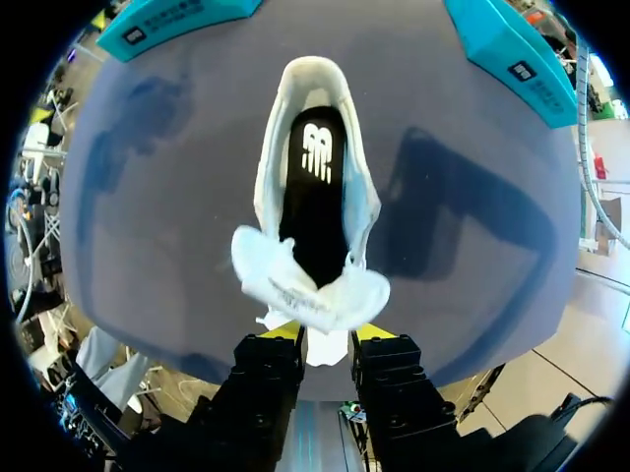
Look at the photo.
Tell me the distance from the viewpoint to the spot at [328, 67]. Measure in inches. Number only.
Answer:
4.0
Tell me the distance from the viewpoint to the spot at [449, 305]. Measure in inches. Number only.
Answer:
10.3
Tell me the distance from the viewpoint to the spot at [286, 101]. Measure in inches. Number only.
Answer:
5.1
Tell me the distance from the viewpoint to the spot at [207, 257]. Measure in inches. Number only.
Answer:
8.9
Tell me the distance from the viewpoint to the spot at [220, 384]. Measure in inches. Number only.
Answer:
10.0
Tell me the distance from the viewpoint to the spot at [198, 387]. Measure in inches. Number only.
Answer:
42.9
